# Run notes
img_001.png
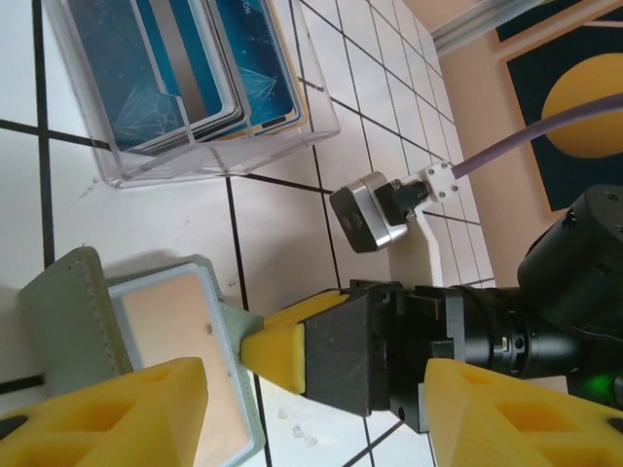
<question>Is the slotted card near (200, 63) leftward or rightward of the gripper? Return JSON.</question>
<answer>{"answer": "left"}</answer>
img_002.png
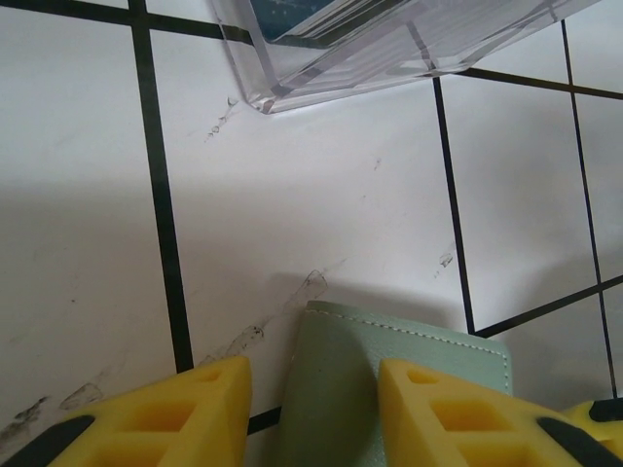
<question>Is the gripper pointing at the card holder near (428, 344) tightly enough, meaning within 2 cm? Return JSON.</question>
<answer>{"answer": false}</answer>
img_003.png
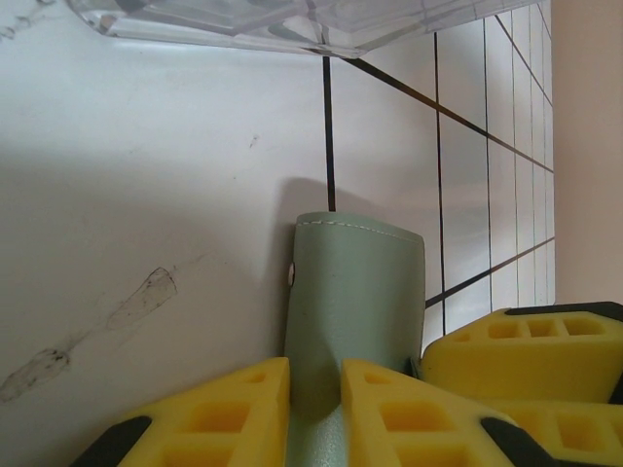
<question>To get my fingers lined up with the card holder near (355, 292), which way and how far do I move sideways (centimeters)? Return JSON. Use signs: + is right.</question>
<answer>{"right_cm": 1.1}</answer>
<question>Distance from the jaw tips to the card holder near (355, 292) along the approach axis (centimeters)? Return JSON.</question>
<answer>{"answer_cm": 1.6}</answer>
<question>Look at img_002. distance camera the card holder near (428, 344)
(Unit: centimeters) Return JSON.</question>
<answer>{"answer_cm": 10.4}</answer>
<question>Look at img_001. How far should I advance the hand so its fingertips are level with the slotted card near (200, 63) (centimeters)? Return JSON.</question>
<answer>{"answer_cm": 11.7}</answer>
